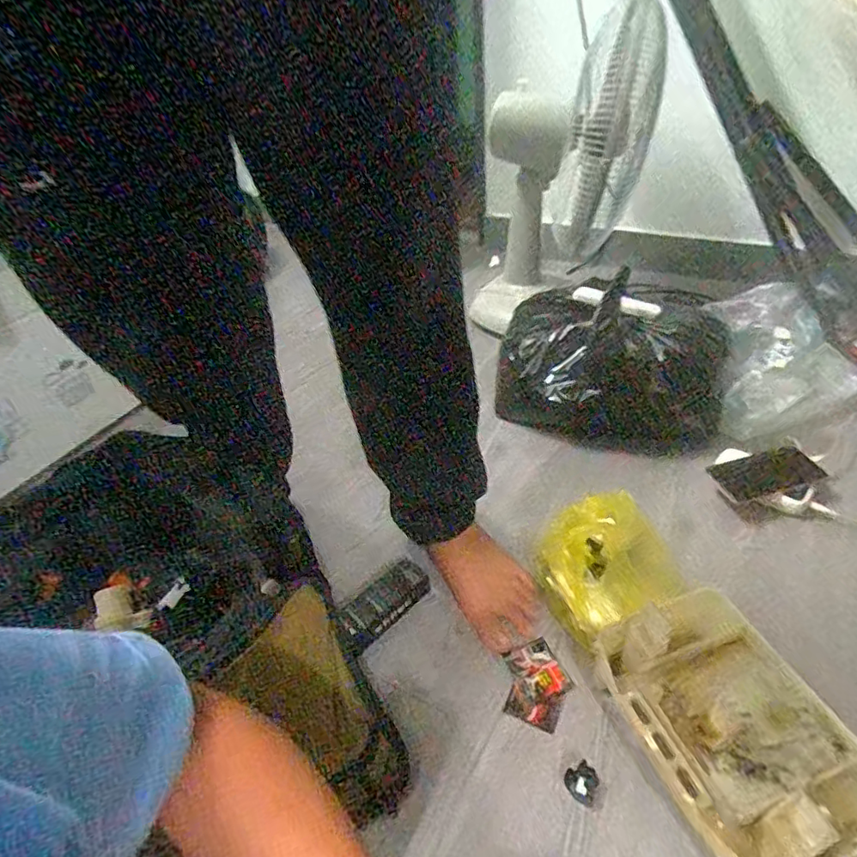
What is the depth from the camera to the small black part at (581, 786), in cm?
54.5
